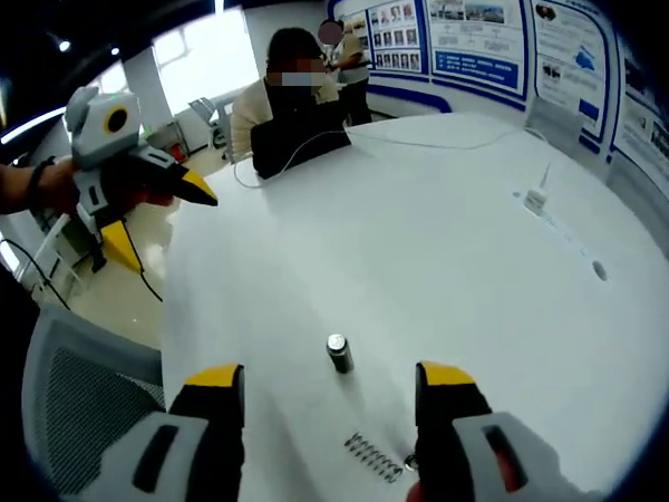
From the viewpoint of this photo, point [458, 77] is 1638 millimetres away.
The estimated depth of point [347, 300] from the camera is 232 millimetres.
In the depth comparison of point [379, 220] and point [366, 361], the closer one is point [366, 361].
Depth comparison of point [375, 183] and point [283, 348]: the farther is point [375, 183].
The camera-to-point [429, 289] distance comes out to 227 millimetres.
